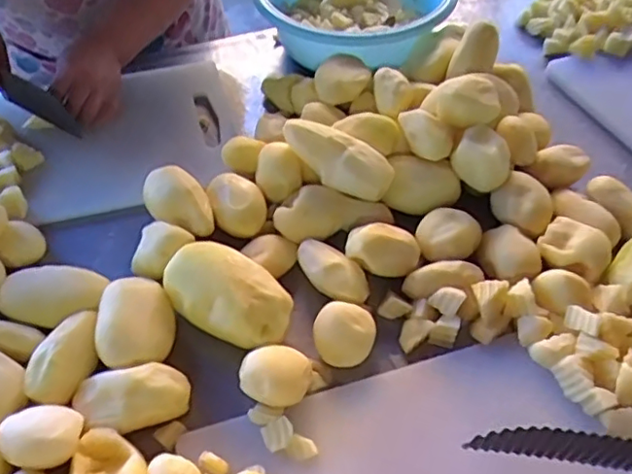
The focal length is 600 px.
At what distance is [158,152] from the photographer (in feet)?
2.473

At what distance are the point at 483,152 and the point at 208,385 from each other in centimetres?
36.2

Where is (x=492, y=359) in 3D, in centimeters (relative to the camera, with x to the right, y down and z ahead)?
(16.3, 11.4, 55.4)

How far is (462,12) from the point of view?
101.3 cm

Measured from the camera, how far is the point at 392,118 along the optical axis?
69.7cm

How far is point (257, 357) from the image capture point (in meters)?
0.525

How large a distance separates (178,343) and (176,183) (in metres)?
0.177

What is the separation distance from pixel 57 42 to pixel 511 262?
71.3cm

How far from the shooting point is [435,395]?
531mm

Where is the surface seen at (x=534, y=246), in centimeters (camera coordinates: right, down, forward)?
(21.6, 0.9, 59.3)

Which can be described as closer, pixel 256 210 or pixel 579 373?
pixel 579 373

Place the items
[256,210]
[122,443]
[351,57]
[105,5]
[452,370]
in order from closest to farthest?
1. [122,443]
2. [452,370]
3. [256,210]
4. [351,57]
5. [105,5]

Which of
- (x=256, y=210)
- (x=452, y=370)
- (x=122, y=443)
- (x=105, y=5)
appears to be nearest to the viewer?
(x=122, y=443)

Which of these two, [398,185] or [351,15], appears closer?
[398,185]

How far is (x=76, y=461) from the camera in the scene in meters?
0.482

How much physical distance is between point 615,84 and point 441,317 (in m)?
0.461

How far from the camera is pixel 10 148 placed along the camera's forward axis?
0.714m

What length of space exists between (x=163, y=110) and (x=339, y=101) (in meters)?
0.245

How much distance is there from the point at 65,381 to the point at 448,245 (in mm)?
380

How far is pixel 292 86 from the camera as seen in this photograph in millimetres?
796

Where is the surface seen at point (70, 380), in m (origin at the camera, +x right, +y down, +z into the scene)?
(-0.215, 0.126, 0.525)

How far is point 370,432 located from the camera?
515mm
